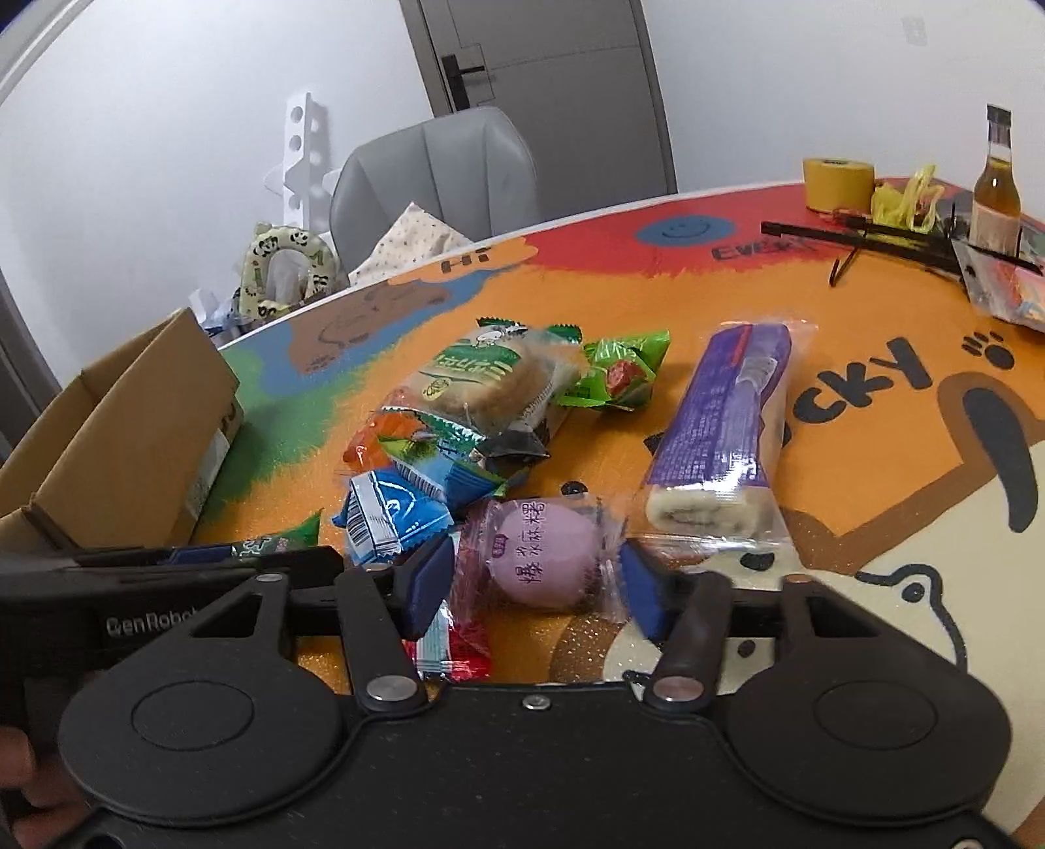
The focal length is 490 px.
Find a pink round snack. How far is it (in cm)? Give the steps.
Location: (546, 546)
Edge pixels: (494, 543), (596, 566)
Apparent size = √((596 - 494)² + (566 - 543)²) = 105 px
Real size ≈ 3.5 cm
Depth = focal length · real size / apparent size = 490 · 3.5 / 105 = 16.3 cm
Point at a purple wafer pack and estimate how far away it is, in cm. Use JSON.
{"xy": [709, 443], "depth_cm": 16.9}
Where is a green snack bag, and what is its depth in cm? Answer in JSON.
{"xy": [626, 364], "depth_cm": 22.2}
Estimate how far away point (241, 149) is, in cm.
147.3
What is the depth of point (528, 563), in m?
0.154
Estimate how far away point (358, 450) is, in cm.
23.1
